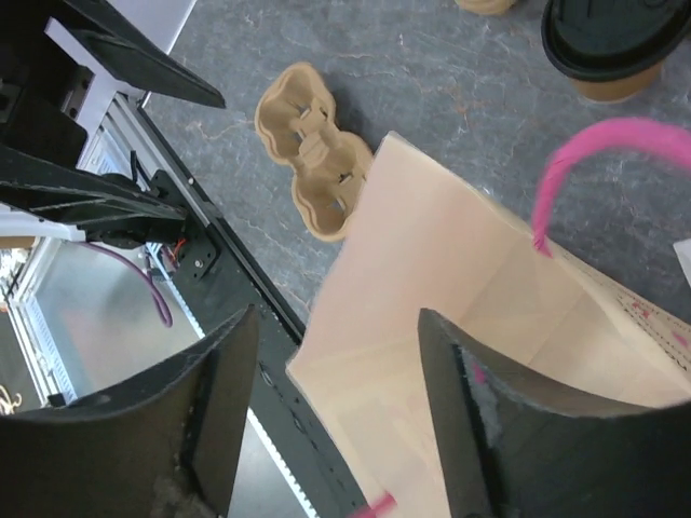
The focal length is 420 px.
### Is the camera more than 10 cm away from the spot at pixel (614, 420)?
No

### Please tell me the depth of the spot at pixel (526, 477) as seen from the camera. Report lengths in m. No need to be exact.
0.07 m

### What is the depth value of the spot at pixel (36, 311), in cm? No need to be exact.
89 cm

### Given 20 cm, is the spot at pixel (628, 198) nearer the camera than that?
No

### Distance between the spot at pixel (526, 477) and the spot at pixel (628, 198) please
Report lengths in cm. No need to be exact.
36 cm

